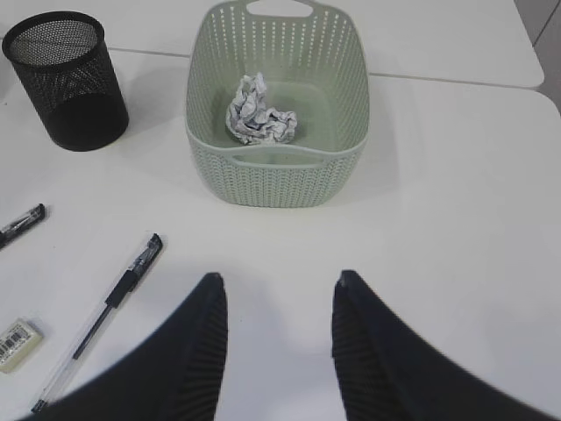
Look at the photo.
The segment joining the basket seen at x=280, y=167 and the surface at x=262, y=198 has a length of 5.8 cm.
Between the surface at x=6, y=357 and the surface at x=43, y=231, the one lying at greater depth is the surface at x=43, y=231.
A straight line from the surface at x=403, y=132 to the surface at x=147, y=103 would be 28.2 cm long.
In the comparison between the surface at x=262, y=198 and the basket seen at x=280, y=167, the closer to the camera is the basket seen at x=280, y=167.
From the viewpoint of this photo, the surface at x=147, y=103 is 47.8 cm away.
Measured in 3D, the distance from the surface at x=43, y=231 to the surface at x=55, y=310 is 7.7 cm.
In camera coordinates, the surface at x=123, y=327 has a depth of 33.0 cm.
